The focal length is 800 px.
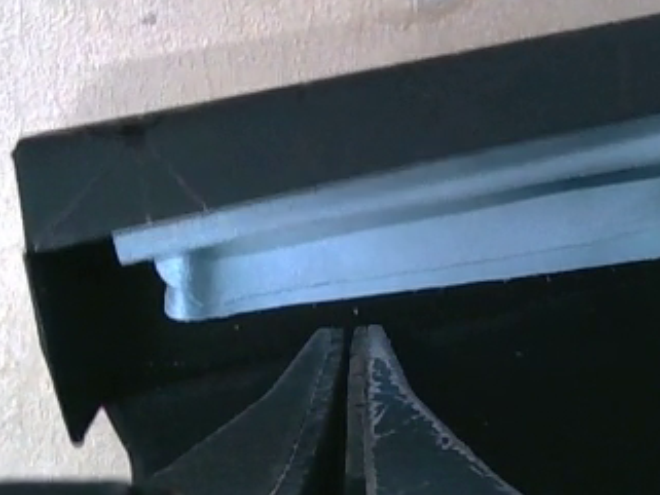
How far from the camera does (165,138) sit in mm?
132

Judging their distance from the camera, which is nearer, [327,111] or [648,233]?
[327,111]

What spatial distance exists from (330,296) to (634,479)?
0.247ft

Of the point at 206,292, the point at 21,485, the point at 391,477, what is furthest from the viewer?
the point at 206,292

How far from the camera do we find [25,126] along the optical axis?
157 mm

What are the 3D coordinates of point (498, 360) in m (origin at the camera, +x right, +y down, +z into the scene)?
(0.034, 0.023, 0.162)

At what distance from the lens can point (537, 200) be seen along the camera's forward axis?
159 millimetres

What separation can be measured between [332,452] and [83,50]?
101mm

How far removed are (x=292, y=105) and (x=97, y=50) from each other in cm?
4.7

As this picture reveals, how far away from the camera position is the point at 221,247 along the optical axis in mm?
151

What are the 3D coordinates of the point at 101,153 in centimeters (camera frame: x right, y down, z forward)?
(-3.7, -1.5, 13.2)

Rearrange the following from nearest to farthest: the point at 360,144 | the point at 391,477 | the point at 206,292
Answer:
the point at 391,477
the point at 360,144
the point at 206,292

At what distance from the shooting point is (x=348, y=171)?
131 millimetres

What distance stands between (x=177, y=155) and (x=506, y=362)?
7.8 centimetres

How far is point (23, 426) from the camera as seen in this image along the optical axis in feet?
0.539

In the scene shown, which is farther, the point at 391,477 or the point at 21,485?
the point at 391,477

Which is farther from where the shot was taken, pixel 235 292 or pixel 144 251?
pixel 235 292

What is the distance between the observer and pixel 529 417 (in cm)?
16.3

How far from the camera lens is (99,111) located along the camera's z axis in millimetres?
158

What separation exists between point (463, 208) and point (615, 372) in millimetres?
48

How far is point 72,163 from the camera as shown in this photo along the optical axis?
13.2 cm

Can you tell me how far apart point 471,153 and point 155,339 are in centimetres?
7.1

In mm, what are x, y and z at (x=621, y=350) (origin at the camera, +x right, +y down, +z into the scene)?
(61, 21, 163)
